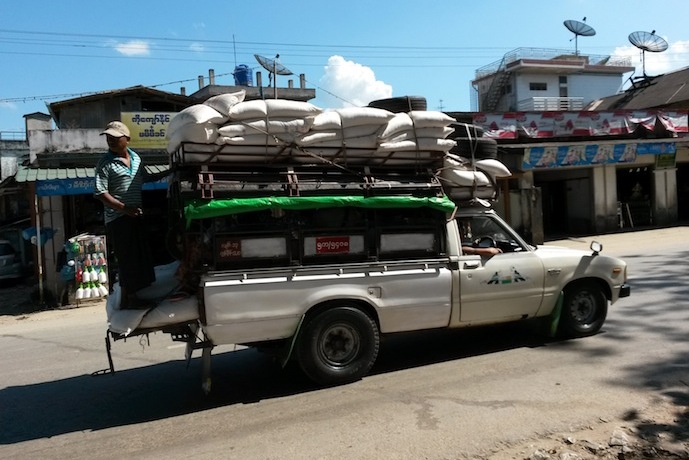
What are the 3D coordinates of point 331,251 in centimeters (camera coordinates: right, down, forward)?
(-13, 21, 517)

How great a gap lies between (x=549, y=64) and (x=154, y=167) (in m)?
46.8

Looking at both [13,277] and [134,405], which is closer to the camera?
[134,405]

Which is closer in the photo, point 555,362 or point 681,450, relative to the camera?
point 681,450

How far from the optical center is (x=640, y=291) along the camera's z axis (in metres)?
9.47

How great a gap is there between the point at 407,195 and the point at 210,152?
196 cm

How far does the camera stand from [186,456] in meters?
3.92

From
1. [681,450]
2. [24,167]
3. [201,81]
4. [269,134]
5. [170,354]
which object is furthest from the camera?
[201,81]

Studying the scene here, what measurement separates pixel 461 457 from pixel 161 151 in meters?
13.5

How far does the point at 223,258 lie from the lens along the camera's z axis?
4770 mm

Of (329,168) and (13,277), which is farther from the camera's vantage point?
(13,277)

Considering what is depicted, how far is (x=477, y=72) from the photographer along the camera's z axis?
56.3m

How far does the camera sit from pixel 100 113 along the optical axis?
1938cm

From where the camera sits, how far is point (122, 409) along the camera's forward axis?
5.02m

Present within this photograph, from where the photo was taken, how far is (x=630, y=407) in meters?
4.39

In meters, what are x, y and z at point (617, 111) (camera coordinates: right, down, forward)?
(10.96, -4.76, 21.53)

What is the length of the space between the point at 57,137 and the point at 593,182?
63.6 ft

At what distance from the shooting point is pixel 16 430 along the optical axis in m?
4.64

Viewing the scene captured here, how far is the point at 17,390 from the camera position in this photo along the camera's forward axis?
589 cm

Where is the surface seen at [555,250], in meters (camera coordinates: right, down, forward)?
(2.52, 0.24, 6.41)

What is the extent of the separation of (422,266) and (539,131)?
16462 mm

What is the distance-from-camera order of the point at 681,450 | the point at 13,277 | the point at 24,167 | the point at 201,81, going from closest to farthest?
the point at 681,450 → the point at 24,167 → the point at 13,277 → the point at 201,81

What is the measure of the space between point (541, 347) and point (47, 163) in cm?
1311
